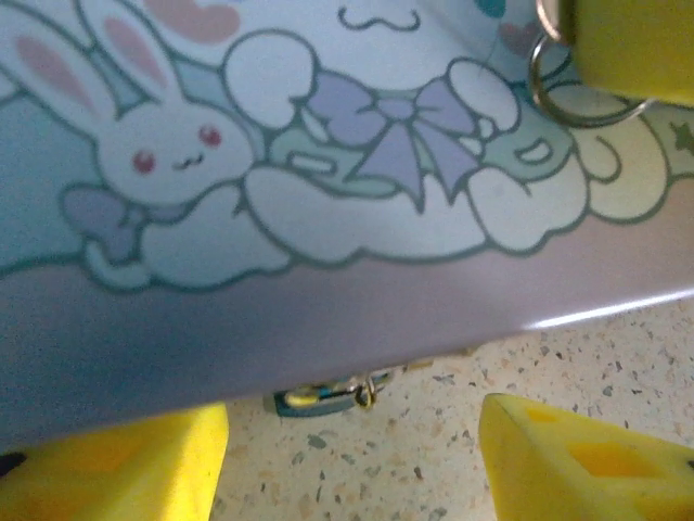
depth to the spot at pixel (572, 379) = 5.3 inches
depth reading for the padlock at (316, 399) = 4.2 inches
farther one between the spot at pixel (359, 471) and the spot at pixel (563, 468) = the spot at pixel (359, 471)
dist the padlock at (316, 399) to the spot at pixel (648, 459) = 2.7 inches
range offset the spot at pixel (274, 404) behind the spot at pixel (648, 459) = 1.7 inches
the spot at pixel (680, 331) camera distance = 6.0 inches
distance from camera to the spot at pixel (233, 428) = 4.1 inches
direct distance the spot at pixel (680, 331)–the spot at pixel (274, 404) = 5.8 inches
